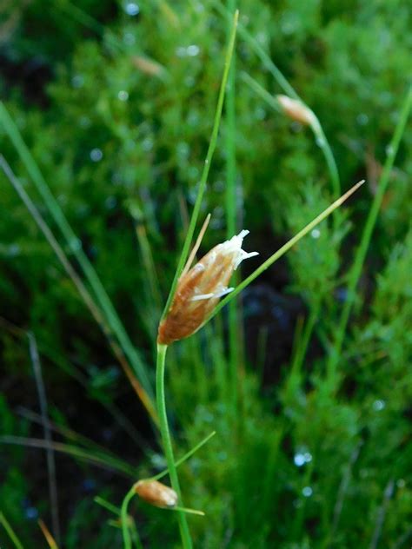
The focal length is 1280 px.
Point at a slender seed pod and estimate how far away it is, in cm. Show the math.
Location: (202, 289)
Edges: (161, 344), (246, 230)
Apparent size = √((246 − 161)² + (344 − 230)²) = 142 px
Physical size ≈ 1.5 cm
Depth = focal length × physical size / apparent size = 1280 × 1.5 / 142 = 13.5 cm
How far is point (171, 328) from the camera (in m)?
0.137
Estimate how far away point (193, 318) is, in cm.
13.6
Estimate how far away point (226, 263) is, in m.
0.135
